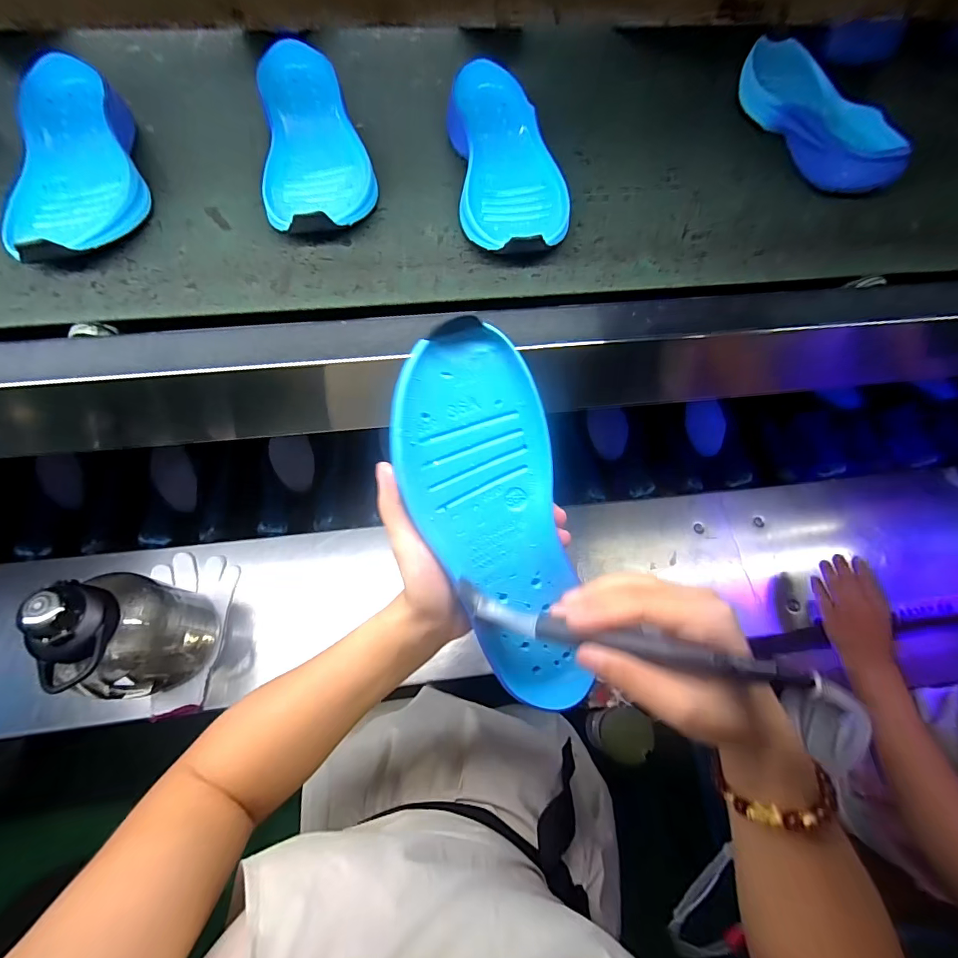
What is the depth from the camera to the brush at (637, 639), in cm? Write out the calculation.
Edge pixels: (458, 594), (816, 687)
Physical size across the line of sight ≈ 19.5 cm
Size in pixels = √((816 - 458)² + (687 - 594)²) = 370 px
Focal length ≈ 430 px
Depth = focal length × physical size / size in pixels = 430 × 19.5 / 370 = 22.7 cm
